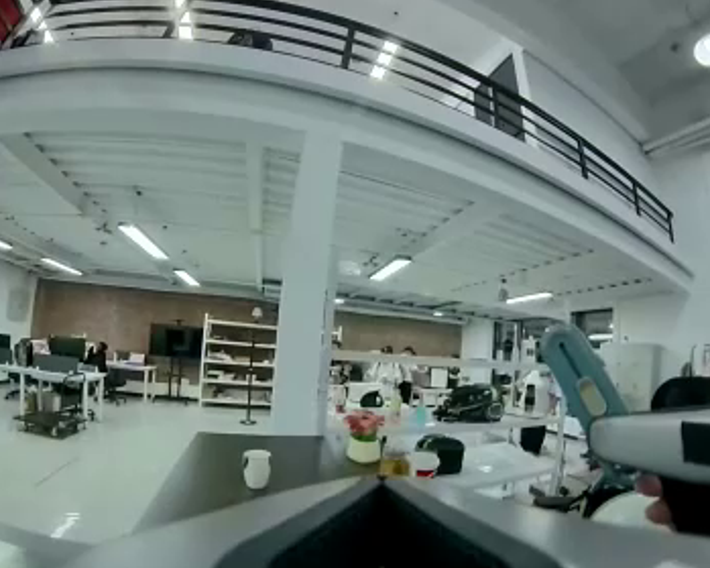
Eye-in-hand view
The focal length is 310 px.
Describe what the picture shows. A wide-angle view of a bright, white indoor workspace with an upper level above, desks and shelves in the background, and a table with a white cup and pink-red flowers in the foreground.
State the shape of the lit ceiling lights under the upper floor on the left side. Long, thin rectangles
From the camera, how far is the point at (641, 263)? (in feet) about 8.5 ft
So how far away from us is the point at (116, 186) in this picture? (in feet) about 8.6 ft
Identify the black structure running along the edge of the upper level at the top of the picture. It is a black railing with horizontal bars.
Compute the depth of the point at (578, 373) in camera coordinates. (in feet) about 0.5 ft
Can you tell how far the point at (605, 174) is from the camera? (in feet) about 9.7 ft
